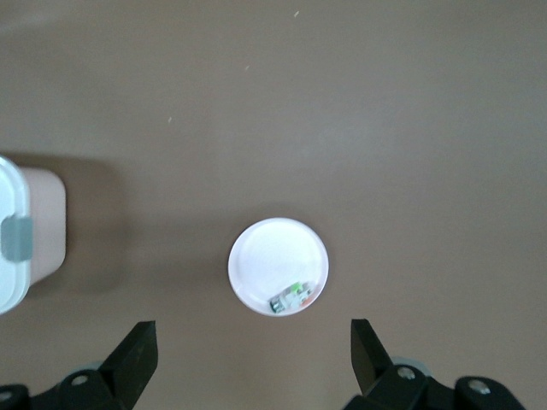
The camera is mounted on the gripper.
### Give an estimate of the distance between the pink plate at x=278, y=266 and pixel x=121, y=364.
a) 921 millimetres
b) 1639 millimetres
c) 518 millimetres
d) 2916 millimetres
c) 518 millimetres

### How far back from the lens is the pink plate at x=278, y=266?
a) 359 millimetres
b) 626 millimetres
b) 626 millimetres

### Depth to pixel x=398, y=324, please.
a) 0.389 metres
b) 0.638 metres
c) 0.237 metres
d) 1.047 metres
b) 0.638 metres

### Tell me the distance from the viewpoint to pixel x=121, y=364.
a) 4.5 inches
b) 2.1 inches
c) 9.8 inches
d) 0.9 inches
a) 4.5 inches

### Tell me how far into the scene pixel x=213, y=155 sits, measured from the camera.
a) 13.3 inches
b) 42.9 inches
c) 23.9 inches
c) 23.9 inches

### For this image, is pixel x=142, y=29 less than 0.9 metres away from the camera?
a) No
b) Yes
b) Yes

